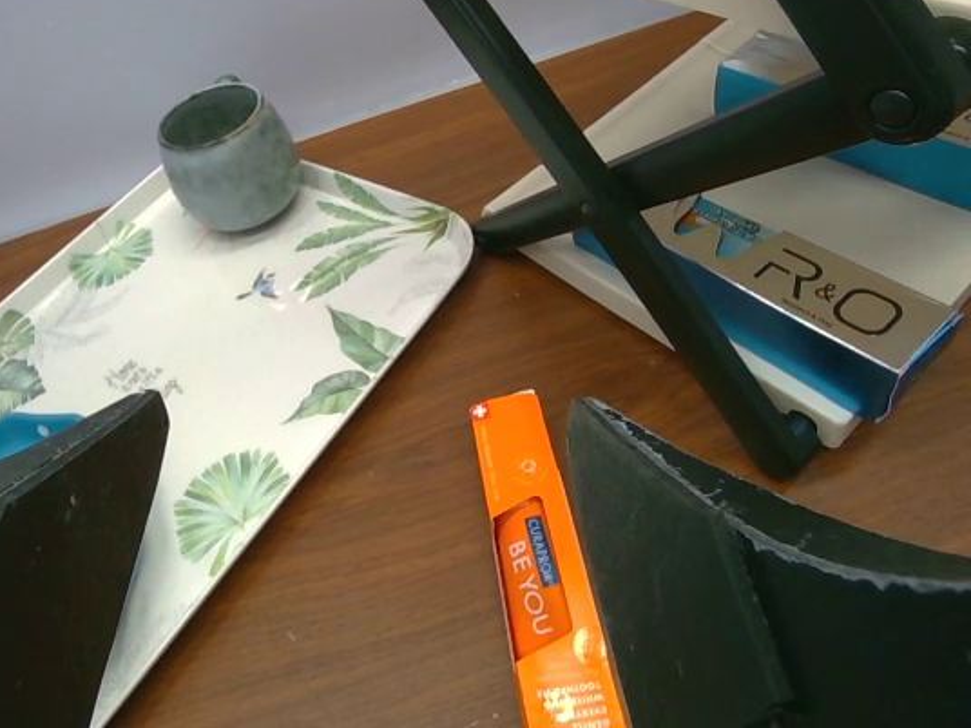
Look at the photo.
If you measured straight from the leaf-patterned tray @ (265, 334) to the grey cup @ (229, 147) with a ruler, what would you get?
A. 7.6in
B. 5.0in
B

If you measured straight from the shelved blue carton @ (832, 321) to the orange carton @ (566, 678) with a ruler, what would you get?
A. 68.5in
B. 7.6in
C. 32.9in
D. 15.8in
B

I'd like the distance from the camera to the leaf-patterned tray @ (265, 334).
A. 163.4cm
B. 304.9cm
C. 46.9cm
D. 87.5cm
C

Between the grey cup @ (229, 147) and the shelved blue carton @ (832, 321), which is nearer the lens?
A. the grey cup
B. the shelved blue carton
B

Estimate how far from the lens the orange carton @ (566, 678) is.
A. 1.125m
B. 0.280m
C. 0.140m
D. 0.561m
B

